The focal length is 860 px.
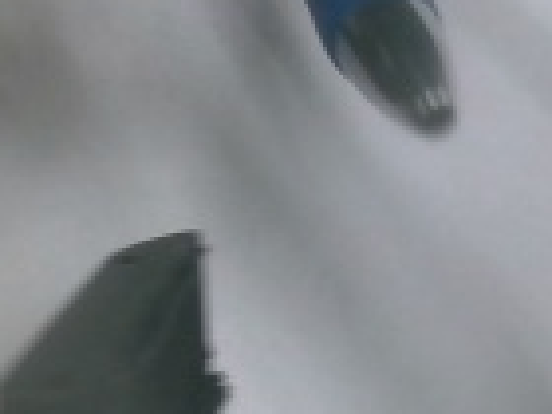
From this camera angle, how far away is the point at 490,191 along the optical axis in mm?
167

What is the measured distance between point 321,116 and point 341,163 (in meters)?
0.013

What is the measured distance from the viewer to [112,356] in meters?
0.077

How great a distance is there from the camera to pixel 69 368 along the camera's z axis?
0.247ft

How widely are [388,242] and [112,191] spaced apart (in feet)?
0.196

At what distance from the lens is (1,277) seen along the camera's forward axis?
18.1 centimetres

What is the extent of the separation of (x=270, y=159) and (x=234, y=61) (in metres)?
0.028

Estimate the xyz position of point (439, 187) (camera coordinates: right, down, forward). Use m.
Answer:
(0.033, -0.004, 0.170)

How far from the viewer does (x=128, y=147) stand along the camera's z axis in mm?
190

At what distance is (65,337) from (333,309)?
0.284 feet

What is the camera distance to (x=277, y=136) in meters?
0.184

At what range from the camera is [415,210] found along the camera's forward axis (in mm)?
169

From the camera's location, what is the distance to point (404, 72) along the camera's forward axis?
0.418 ft

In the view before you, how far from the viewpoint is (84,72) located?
0.202 meters

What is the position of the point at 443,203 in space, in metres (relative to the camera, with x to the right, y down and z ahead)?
(0.034, -0.001, 0.168)

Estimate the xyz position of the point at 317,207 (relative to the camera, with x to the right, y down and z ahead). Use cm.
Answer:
(0.9, 0.0, 17.4)
